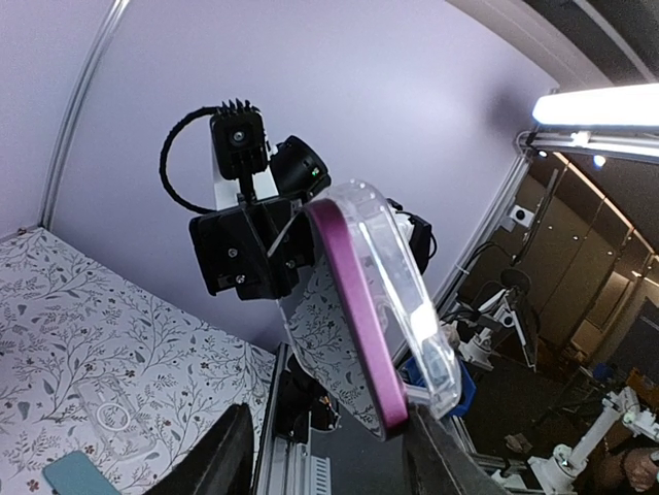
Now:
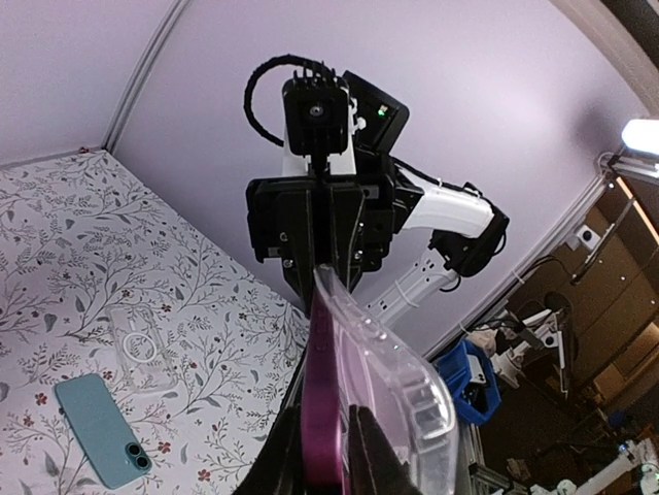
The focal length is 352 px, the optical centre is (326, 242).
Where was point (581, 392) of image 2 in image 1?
[562, 354]
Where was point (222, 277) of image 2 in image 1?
[178, 332]
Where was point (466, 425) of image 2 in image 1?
[449, 418]
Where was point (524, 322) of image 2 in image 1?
[480, 309]
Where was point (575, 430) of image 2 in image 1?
[563, 392]
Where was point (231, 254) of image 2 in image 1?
[181, 307]
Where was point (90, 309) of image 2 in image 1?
[58, 390]
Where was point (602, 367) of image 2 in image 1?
[576, 326]
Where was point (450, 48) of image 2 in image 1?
[352, 66]
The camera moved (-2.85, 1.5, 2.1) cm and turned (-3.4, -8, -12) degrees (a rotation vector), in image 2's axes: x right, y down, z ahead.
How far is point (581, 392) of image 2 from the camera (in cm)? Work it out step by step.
Same point in image 1: (562, 354)
Lens distortion: too large to triangulate
Estimated depth ≈ 343.0 cm
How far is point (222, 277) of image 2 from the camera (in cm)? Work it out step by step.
Same point in image 1: (178, 332)
Lens distortion: too large to triangulate
Estimated depth ≈ 71.9 cm
